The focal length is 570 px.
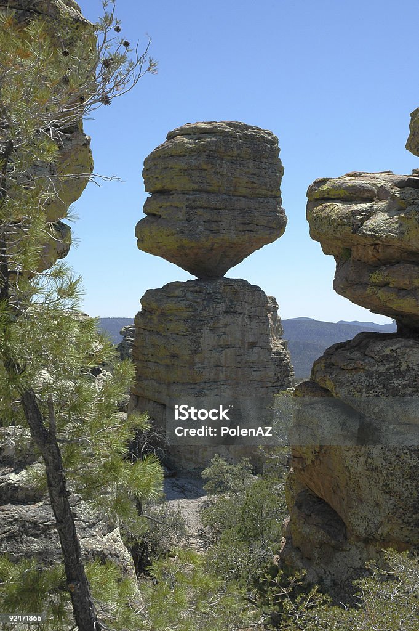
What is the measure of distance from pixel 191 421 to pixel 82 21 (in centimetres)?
1421

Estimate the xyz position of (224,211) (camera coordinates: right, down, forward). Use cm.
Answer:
(51, -357, 1973)

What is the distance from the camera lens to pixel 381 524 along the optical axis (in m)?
7.94

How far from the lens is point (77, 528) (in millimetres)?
6777

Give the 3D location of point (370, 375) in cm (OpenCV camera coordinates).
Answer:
(238, 89, 848)

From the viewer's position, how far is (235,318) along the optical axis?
1995cm

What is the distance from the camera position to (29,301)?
5.03 m

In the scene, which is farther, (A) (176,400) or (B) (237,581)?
(A) (176,400)

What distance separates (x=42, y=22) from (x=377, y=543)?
7.86 meters

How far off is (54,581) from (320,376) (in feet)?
17.3

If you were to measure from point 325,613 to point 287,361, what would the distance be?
54.6 ft

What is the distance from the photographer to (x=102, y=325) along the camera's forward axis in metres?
5.71

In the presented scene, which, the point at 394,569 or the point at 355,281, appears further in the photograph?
the point at 355,281

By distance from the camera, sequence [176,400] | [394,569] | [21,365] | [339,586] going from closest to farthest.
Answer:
[21,365] → [394,569] → [339,586] → [176,400]

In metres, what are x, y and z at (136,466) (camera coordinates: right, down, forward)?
(-0.70, 1.45, 5.51)

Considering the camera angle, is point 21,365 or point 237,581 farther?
point 237,581

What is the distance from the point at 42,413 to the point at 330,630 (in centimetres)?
410

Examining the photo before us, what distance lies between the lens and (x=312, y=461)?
9.20 m

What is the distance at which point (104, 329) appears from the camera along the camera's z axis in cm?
554

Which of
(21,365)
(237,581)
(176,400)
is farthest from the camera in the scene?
(176,400)

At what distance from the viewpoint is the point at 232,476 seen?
53.9 feet

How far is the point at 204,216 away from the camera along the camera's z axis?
1952 cm

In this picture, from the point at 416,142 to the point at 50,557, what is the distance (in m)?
8.02
